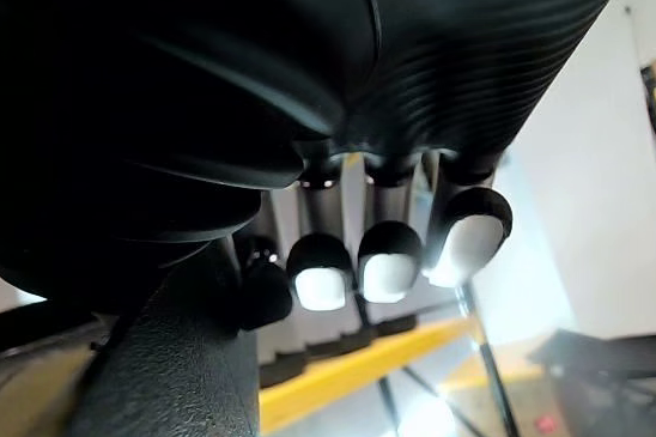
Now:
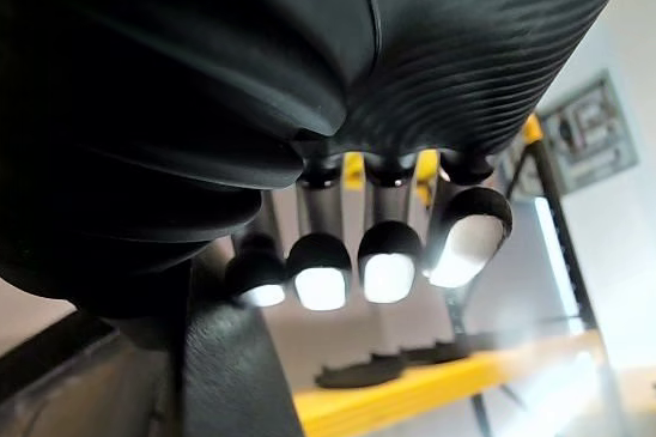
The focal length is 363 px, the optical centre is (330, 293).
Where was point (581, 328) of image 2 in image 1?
[464, 311]
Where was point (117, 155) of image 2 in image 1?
on the gripper
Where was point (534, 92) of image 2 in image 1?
on the gripper
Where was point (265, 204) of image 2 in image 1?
on the gripper
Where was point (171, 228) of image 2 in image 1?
on the gripper
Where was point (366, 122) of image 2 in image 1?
on the gripper
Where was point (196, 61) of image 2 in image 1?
on the gripper
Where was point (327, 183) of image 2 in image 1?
on the gripper
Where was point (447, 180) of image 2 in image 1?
on the gripper
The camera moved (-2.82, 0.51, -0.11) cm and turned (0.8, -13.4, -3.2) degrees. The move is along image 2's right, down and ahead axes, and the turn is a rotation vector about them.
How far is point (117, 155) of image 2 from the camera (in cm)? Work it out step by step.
In image 1: it moves with the camera, so can't triangulate
Depth by eye: about 5.1 cm
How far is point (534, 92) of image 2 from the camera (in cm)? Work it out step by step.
In image 1: it moves with the camera, so can't triangulate
Depth by eye: about 7.3 cm
